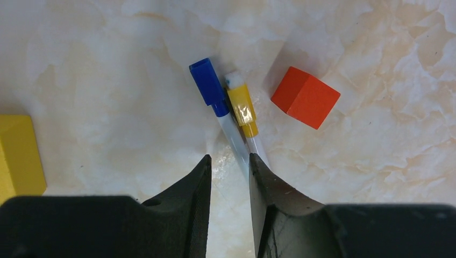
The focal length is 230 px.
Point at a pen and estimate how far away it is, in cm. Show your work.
Location: (238, 91)
Edge pixels: (238, 123), (255, 117)
Size in pixels = sqrt((255 - 238)**2 + (123 - 117)**2) = 18 px
Actual size ~ 1.1 cm
Distance = focal length * actual size / size in pixels = 230 * 1.1 / 18 = 14.1 cm
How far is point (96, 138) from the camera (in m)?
0.140
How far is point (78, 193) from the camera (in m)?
0.153
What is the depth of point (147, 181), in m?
0.159
